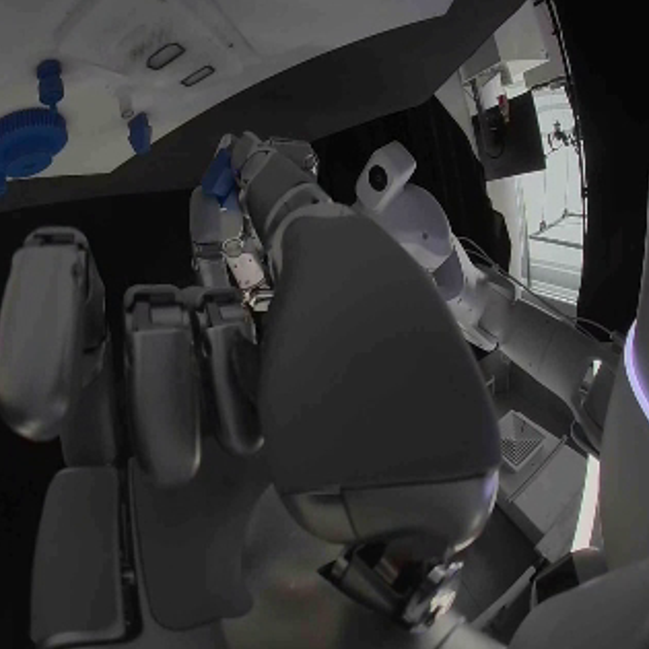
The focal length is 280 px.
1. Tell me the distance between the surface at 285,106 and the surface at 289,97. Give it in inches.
1.0 inches.
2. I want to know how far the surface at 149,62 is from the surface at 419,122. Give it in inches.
55.8 inches.
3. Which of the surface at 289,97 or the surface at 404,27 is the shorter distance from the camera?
The surface at 404,27.
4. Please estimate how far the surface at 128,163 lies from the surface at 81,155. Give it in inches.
3.6 inches.
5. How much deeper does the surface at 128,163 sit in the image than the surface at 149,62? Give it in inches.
5.9 inches.
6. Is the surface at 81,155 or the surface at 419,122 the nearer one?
The surface at 81,155.
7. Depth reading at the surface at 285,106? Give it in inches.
11.5 inches.
